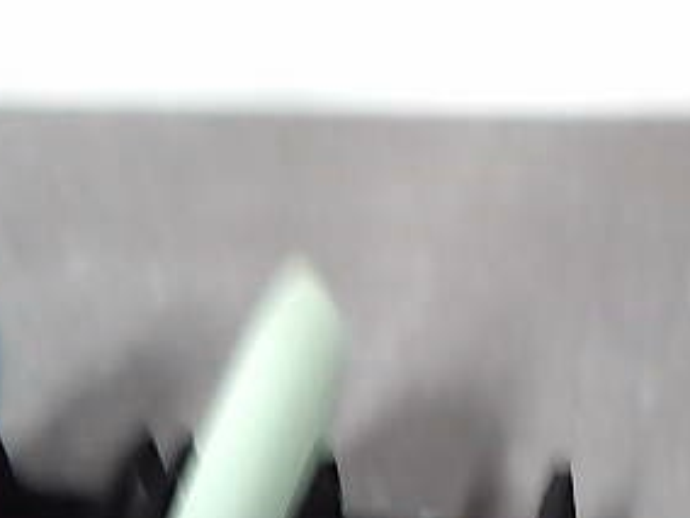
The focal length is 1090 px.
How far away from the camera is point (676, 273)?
65.8 centimetres

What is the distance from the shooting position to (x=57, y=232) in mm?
811

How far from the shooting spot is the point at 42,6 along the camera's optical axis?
0.924 m

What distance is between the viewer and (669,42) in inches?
30.51

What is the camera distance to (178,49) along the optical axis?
0.909 m

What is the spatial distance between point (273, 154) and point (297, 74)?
3.35 inches

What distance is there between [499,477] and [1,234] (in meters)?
0.441

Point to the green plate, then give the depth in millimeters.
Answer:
(232,487), 362 millimeters

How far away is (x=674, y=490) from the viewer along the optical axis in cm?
53.7

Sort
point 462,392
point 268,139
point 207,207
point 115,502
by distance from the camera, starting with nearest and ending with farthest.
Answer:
point 115,502
point 462,392
point 207,207
point 268,139

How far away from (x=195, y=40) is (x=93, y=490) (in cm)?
41.8

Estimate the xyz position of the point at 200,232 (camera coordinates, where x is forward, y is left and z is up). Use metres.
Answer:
(0.782, 0.102, 0.018)

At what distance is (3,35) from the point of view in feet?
3.129

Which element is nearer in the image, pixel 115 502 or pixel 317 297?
pixel 317 297

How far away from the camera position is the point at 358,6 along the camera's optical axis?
2.738 ft

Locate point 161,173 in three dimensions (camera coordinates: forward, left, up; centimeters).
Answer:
(84.7, 13.8, 6.4)

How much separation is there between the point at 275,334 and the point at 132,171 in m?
0.497
